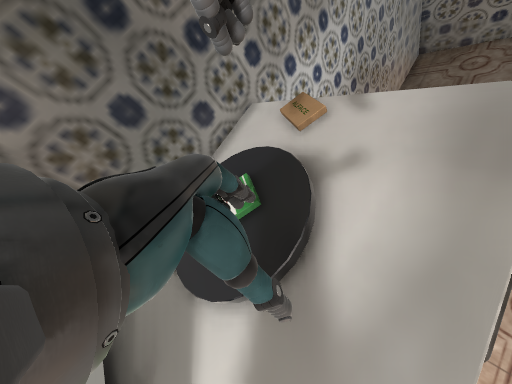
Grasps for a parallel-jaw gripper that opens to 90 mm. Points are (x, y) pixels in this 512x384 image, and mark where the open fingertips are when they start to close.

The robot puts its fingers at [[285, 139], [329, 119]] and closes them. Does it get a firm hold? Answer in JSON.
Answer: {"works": false, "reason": "slips"}

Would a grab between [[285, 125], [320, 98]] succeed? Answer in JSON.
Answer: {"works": true}

